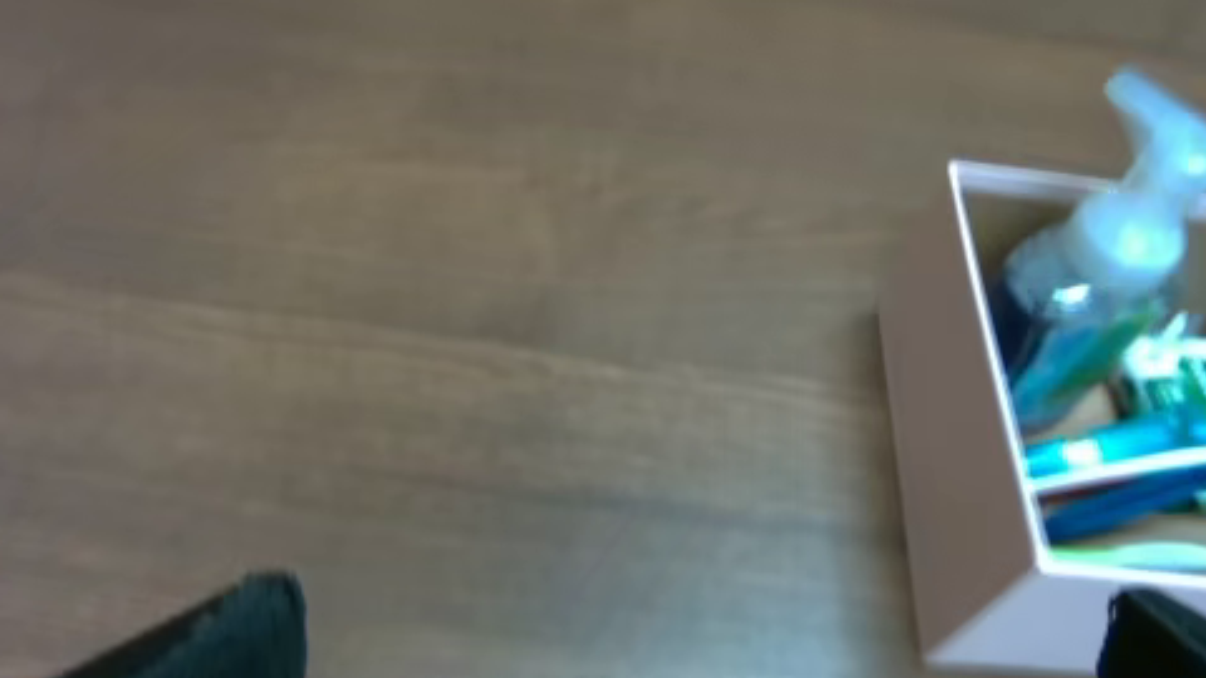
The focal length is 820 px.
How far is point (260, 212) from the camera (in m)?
0.419
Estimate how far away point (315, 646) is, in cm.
29.6
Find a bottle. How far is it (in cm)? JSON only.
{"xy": [1089, 285], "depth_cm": 31.5}
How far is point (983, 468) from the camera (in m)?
0.291
